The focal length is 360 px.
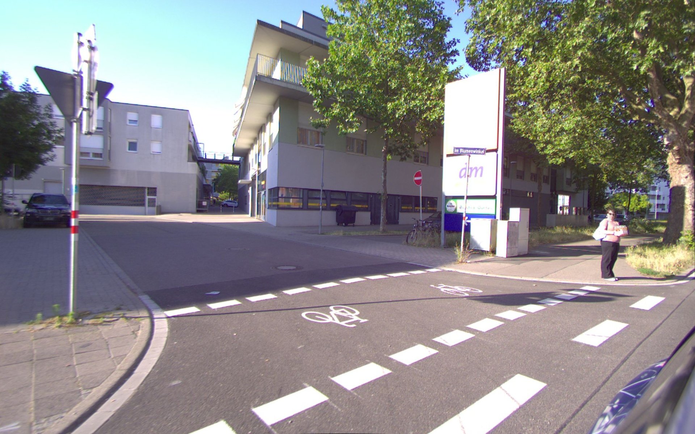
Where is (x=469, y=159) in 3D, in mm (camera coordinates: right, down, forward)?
(4561, -1851, 12941)

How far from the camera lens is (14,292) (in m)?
5.59

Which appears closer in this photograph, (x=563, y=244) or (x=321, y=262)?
(x=321, y=262)

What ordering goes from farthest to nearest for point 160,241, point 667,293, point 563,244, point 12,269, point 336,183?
point 336,183, point 563,244, point 160,241, point 12,269, point 667,293

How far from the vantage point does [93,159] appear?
38.0m

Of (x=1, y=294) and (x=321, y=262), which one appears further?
(x=321, y=262)

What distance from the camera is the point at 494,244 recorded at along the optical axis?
38.6 ft

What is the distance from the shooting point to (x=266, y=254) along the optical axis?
1066 centimetres

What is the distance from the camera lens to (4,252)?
31.5 feet

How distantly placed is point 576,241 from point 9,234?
24.0 meters

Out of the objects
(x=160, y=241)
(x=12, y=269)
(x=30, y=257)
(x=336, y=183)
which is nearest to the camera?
(x=12, y=269)

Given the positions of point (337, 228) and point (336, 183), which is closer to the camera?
point (337, 228)

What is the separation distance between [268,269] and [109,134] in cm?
4034

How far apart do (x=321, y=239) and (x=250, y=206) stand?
2622 cm

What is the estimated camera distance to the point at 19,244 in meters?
11.2

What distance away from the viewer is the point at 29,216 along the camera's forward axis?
1648cm

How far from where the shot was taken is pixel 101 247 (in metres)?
11.5

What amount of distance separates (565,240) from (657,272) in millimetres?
7995

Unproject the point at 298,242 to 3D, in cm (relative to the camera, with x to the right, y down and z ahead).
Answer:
(-179, 115, 1434)

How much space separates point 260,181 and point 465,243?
2124 cm

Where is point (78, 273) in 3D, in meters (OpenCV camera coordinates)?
(-5.47, 1.20, 7.43)

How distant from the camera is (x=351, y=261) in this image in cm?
973

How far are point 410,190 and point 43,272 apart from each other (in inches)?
1028
